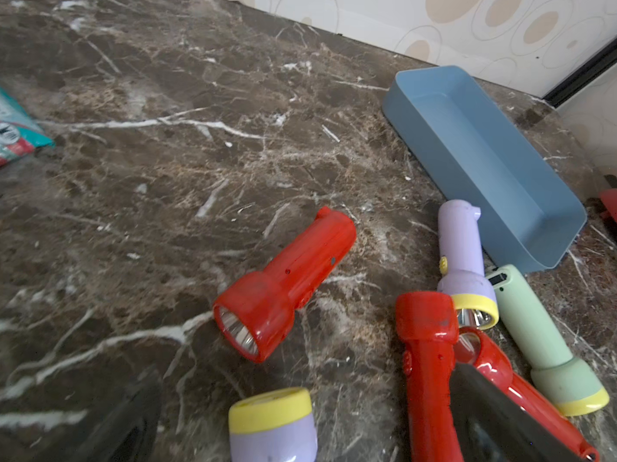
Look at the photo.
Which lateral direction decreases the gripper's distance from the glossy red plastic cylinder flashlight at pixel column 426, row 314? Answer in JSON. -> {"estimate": "right"}
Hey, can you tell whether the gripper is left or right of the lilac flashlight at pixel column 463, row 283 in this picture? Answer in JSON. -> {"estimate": "left"}
